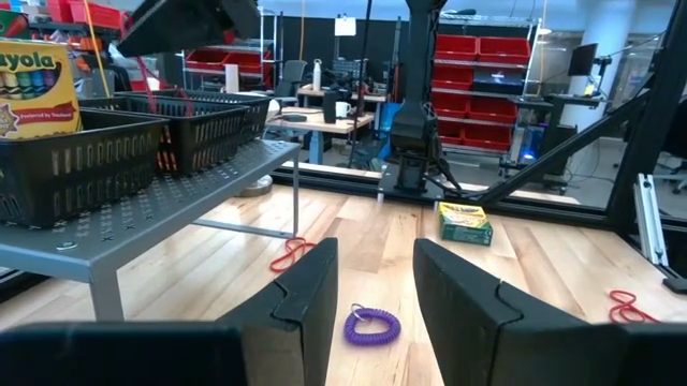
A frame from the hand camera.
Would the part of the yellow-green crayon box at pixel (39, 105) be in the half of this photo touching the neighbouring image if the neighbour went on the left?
yes

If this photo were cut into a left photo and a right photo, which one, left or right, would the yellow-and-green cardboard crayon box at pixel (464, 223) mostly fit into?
right

